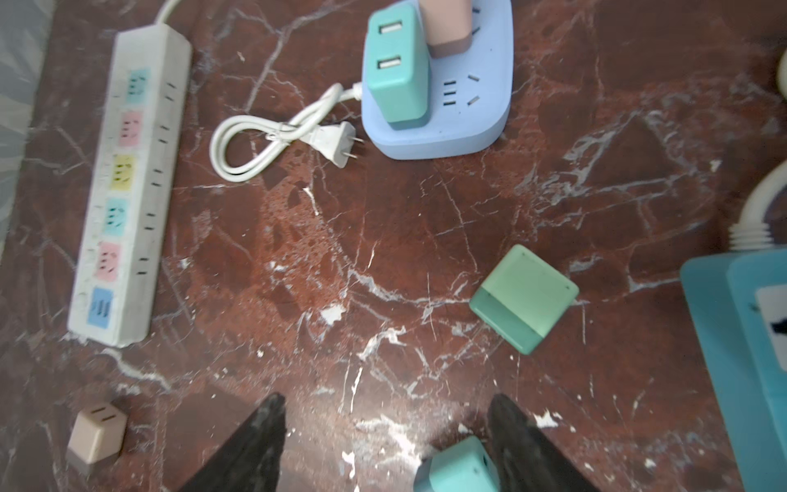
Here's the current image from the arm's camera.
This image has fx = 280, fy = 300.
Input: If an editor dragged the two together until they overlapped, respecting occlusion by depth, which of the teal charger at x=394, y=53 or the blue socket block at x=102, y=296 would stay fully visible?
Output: the teal charger
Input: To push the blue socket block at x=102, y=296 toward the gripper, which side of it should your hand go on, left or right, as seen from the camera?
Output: left
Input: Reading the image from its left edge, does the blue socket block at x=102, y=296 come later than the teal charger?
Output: no
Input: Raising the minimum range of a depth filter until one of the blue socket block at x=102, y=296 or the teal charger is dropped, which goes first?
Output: the teal charger
